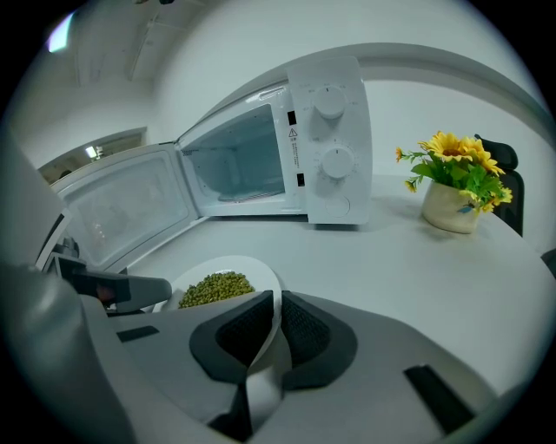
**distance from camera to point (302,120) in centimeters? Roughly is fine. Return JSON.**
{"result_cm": 14}

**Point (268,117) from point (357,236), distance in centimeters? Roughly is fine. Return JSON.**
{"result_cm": 28}

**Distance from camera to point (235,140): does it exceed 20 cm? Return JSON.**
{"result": true}

